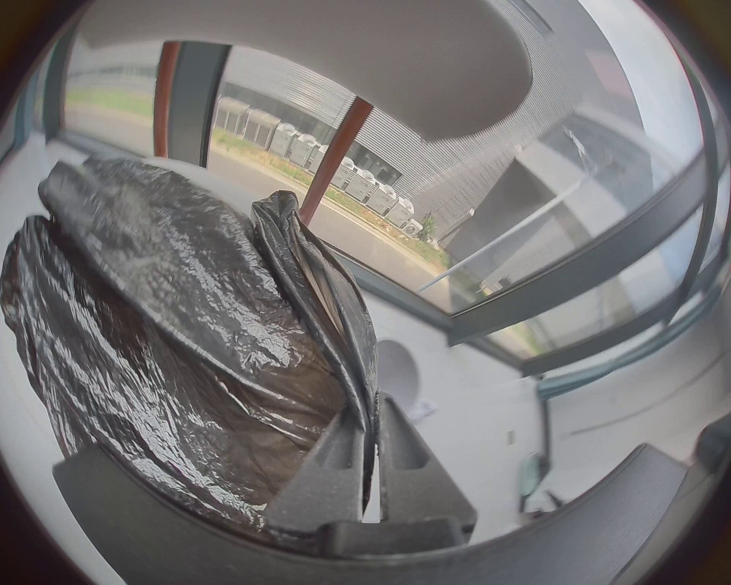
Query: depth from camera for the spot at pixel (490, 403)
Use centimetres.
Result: 114.6
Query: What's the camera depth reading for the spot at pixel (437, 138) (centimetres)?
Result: 43.1
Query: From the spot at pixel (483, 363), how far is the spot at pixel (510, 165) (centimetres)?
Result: 130.8
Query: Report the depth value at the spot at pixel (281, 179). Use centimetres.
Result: 57.2
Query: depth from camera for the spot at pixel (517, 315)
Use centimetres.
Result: 79.4
